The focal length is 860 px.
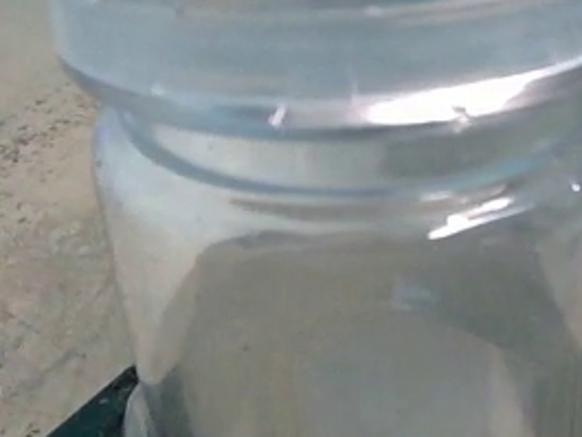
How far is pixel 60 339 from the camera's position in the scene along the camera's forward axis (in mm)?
266

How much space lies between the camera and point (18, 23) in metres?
0.520

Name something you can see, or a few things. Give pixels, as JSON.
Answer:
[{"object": "clear bottle", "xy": [372, 238]}]

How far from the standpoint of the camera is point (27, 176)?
35.5cm

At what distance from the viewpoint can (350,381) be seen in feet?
0.259

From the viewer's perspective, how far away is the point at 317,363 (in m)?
0.079

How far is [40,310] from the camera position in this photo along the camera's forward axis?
279 millimetres

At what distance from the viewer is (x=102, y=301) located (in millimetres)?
279

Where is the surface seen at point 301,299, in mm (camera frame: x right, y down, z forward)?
(1, 7, 78)

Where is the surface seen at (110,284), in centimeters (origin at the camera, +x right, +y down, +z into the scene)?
(-5.6, 2.0, 28.5)

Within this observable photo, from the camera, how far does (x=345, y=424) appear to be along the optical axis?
79 mm
